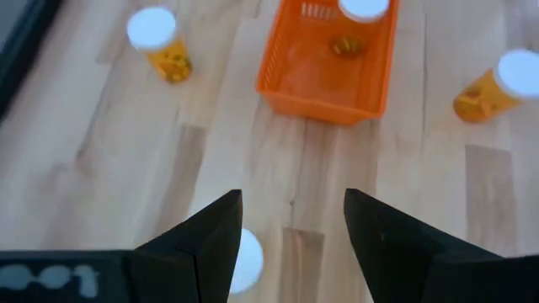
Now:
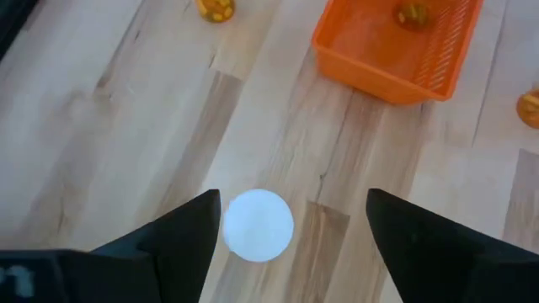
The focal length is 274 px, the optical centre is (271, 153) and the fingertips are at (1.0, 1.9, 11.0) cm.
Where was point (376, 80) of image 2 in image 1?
[320, 109]
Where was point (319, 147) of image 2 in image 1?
[285, 176]
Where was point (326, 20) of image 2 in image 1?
[266, 70]
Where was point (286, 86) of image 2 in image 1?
[247, 126]
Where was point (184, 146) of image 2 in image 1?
[163, 195]
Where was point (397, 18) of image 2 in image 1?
[333, 51]
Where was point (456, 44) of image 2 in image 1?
[381, 66]
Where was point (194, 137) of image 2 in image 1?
[171, 186]
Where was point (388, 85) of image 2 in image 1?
[332, 112]
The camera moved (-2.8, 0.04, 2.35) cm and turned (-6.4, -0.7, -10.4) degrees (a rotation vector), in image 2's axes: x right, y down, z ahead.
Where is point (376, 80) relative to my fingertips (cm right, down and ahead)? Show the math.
Same point in image 1: (320, 109)
Lens distortion: small
Without the rotation = (320, 109) rotated by (6.4, 0.7, 10.4) degrees = (335, 87)
Parallax in x = 335 − 376 = -41 px
Pixels from centre = 335 − 271 = 64 px
Depth = (focal length × move right − pixels from centre × move ahead) / parallax = (274 × (-2.8) − 64 × 2.35) / (-41) = (-767.2 − 150.4) / (-41) = -917.6 / (-41) = 22.4 cm
Right of the camera ≈ 8.7 cm
Down from the camera ≈ -6.1 cm
From the fingertips = (right, down, depth) − fingertips = (8.7, -6.1, 22.4) − (1.0, 1.9, 11.0) = (7.7, -8.0, 11.4) cm
Between the fingers? no
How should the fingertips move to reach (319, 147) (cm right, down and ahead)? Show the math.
Same point in image 1: (285, 176)
Lens distortion: small
Without the rotation = (285, 176) rotated by (6.4, 0.7, 10.4) degrees = (287, 148)
Parallax in x = 287 − 319 = -32 px
Pixels from centre = 287 − 271 = 16 px
Depth = (focal length × move right − pixels from centre × move ahead) / parallax = (274 × (-2.8) − 16 × 2.35) / (-32) = (-767.2 − 37.6) / (-32) = -804.8 / (-32) = 25.1 cm
Right of the camera = (x − centre x) × depth / focal length = (319 − 271) × 25.1 / 274 = 4.4 cm
Down from the camera = (y − centre y) × depth / focal length = (147 − 153) × 25.1 / 274 = -0.5 cm
From the fingertips = (right, down, depth) − fingertips = (4.4, -0.5, 25.1) − (1.0, 1.9, 11.0) = (3.4, -2.4, 14.1) cm
Between the fingers? no
